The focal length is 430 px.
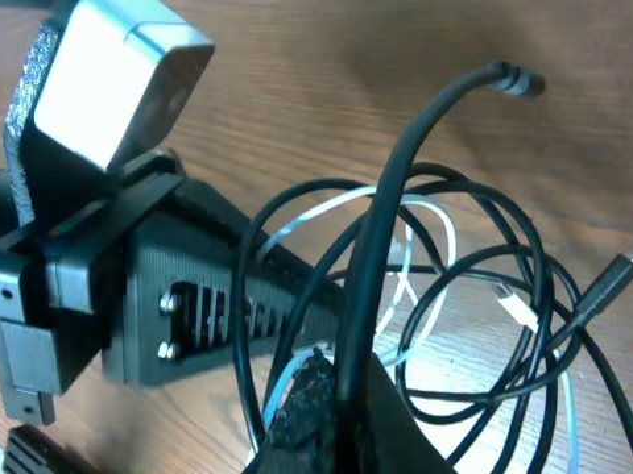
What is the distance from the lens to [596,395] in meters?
0.276

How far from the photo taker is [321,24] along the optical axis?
401 mm

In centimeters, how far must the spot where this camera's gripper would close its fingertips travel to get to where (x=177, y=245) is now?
7.5

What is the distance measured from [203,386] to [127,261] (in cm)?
35.5

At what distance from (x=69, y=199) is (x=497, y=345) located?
0.936 feet

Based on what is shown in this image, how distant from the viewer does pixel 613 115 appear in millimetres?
279

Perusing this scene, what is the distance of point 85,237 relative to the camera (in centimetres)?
13.1

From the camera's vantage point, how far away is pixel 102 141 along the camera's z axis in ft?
0.404

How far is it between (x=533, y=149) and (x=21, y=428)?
2.404 feet

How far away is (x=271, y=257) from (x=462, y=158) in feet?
0.723

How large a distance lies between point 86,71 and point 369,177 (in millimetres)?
274

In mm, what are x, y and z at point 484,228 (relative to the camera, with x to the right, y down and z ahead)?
(126, -6, 317)

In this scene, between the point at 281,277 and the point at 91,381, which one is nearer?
the point at 281,277

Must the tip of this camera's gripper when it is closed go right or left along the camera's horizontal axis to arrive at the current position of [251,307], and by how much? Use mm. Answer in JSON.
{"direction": "left", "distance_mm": 26}

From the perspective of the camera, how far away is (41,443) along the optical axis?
59.1 centimetres

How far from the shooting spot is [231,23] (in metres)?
0.460

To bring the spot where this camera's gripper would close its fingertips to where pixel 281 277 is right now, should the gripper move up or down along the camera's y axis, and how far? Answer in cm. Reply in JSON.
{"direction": "up", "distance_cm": 1.9}

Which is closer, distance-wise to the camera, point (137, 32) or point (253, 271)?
point (137, 32)

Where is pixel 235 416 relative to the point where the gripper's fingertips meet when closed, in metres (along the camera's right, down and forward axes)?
(-0.084, 0.146, 0.336)

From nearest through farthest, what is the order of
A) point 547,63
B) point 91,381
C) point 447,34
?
point 547,63, point 447,34, point 91,381

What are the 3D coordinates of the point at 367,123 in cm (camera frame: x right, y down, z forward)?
(4.4, -10.0, 37.2)

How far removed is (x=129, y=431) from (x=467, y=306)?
424 millimetres

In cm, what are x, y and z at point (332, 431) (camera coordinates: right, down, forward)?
(0.3, 3.0, 6.6)

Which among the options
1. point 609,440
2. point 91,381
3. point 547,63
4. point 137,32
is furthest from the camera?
point 91,381

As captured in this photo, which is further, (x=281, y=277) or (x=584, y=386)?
(x=584, y=386)

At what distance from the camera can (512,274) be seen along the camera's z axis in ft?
1.002

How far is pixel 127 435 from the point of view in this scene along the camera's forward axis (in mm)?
513
